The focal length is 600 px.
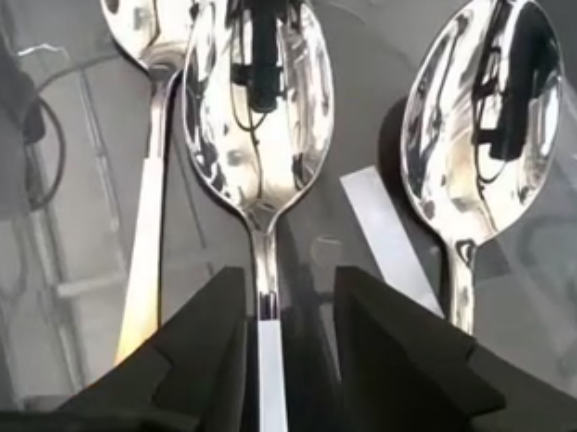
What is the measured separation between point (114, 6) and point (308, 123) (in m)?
0.053

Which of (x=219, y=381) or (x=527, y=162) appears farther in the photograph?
(x=527, y=162)

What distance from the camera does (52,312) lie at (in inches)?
4.98

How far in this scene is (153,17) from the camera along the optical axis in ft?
0.423

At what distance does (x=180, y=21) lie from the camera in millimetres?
129

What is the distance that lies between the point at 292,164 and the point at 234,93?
0.059ft

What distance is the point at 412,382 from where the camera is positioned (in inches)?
2.85

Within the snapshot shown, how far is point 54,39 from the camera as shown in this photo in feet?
0.465

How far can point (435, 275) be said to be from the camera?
0.447 ft

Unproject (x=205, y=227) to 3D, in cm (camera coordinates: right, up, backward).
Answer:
(-1.9, -0.2, -13.4)

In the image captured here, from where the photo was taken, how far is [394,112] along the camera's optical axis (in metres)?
0.145

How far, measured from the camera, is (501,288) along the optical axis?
13.9 cm

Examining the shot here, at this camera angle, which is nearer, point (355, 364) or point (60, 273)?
point (355, 364)

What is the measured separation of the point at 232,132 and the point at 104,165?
36mm

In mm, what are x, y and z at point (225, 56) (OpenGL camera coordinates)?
(-13, 32, -117)

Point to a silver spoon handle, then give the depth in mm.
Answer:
(266, 266), 130 mm

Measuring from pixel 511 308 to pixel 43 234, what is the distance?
0.105 metres
